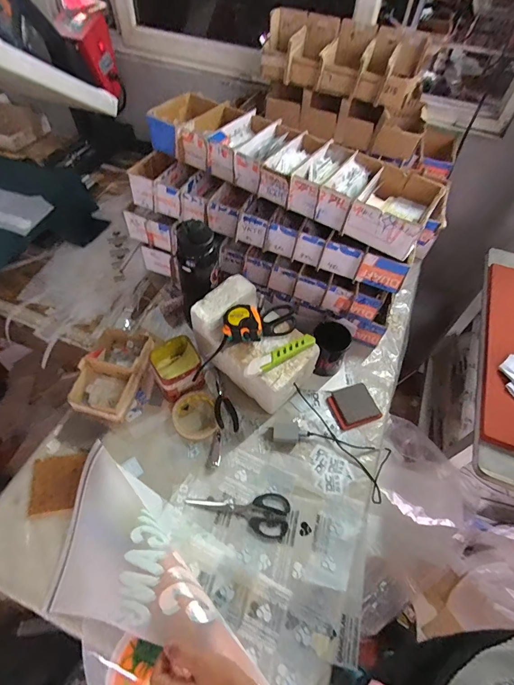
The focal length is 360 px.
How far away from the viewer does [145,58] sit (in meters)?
1.162

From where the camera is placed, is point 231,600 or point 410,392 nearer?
point 231,600

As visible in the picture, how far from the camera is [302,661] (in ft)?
1.702

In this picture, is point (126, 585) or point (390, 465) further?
point (390, 465)

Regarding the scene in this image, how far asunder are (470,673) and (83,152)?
1524mm

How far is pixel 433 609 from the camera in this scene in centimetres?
115.9

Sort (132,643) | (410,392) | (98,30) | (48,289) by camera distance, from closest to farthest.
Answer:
(132,643), (48,289), (98,30), (410,392)

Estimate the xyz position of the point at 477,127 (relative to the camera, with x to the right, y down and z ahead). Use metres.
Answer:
(0.600, -0.585, 0.983)

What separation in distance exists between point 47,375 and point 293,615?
1370 millimetres

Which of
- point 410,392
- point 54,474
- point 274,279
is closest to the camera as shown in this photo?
point 54,474

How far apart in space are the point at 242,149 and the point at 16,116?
1.140 m

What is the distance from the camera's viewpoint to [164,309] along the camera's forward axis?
2.814 feet

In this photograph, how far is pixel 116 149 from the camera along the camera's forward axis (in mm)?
1293

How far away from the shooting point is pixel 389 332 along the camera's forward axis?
0.874 meters

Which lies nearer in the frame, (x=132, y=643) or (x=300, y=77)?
(x=132, y=643)

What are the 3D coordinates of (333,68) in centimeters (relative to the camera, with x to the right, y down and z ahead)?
(17.0, -60.4, 79.6)

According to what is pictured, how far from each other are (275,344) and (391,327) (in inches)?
13.74

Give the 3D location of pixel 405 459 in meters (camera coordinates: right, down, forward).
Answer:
(0.402, 0.316, 0.976)

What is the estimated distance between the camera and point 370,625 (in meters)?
0.679

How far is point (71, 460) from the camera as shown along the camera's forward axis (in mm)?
659

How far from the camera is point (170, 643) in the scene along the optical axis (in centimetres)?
46.4

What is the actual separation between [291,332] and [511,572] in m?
1.232

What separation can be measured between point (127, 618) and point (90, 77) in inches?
55.43
